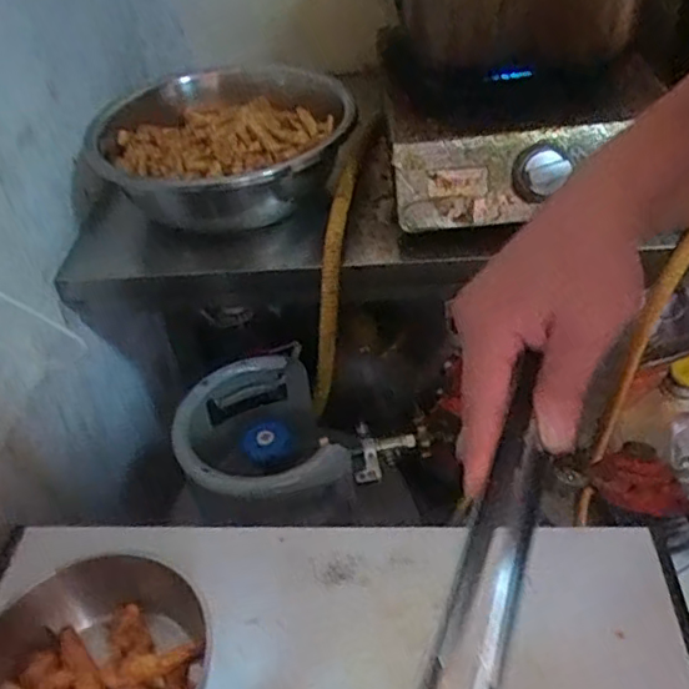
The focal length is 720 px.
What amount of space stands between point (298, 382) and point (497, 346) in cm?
51.3

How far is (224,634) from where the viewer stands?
52.5 cm

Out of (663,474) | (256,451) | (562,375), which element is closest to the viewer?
(562,375)

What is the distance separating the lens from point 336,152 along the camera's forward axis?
0.762 m

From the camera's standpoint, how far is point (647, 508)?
2.227ft

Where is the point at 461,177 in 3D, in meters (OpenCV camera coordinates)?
(0.116, -0.166, 0.717)

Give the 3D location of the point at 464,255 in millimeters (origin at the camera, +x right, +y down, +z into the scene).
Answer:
(123, -91, 734)

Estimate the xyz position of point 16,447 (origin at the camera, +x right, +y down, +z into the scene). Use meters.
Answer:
(-0.307, 0.096, 0.674)

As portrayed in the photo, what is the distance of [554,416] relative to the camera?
33.8 cm

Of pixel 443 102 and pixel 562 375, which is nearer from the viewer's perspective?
pixel 562 375

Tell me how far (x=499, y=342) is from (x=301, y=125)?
1.840ft

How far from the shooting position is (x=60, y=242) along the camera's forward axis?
786mm

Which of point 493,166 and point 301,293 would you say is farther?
point 301,293

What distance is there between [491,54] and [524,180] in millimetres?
122

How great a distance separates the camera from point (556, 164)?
69.7 cm

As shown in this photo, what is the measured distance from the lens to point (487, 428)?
0.348 metres

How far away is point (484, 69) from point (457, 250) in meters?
0.175

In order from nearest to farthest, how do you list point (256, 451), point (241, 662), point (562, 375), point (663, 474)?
point (562, 375) → point (241, 662) → point (663, 474) → point (256, 451)

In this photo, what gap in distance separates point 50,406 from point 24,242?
0.560 ft

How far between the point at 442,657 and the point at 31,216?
2.025ft

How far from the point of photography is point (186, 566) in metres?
0.564

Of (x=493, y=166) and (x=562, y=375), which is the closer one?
(x=562, y=375)

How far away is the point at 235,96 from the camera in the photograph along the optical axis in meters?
0.887
